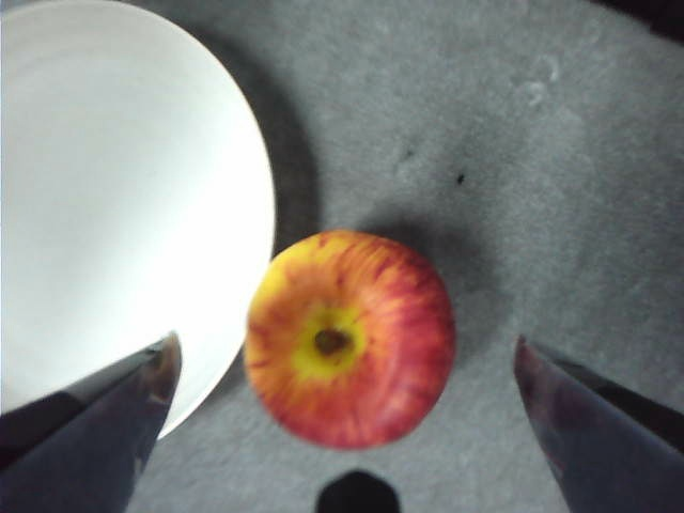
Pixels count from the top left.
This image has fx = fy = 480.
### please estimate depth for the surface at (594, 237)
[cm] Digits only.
19.4

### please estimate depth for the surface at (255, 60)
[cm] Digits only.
22.6

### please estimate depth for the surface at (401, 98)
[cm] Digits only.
21.3

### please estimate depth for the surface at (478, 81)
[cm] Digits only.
20.8

